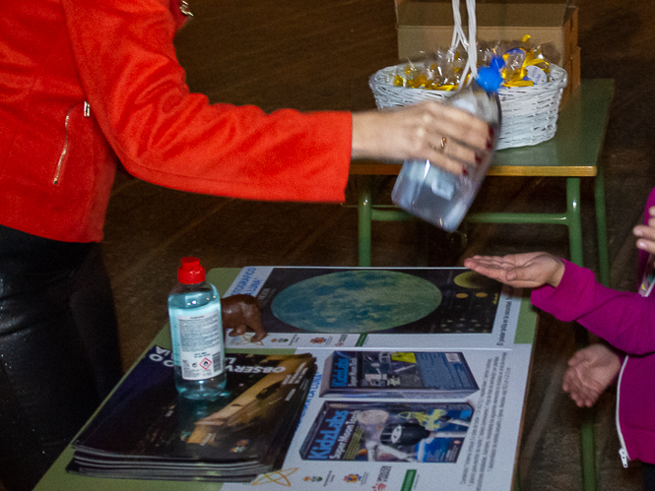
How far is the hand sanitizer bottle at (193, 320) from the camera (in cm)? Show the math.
Endpoints: (190, 256), (202, 400)
Actual span ~ 19.9 cm
Span in pixels = sqrt((202 - 190)**2 + (400 - 256)**2) = 144 px
Focal length ~ 1240 px
Distance = focal length * actual span / span in pixels = 1240 * 19.9 / 144 = 171.4 cm
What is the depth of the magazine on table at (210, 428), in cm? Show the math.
Endpoints: (72, 467), (314, 357)
Actual span ~ 35.1 cm
Span in pixels = sqrt((314 - 72)**2 + (467 - 357)**2) = 266 px
Distance = focal length * actual span / span in pixels = 1240 * 35.1 / 266 = 163.6 cm
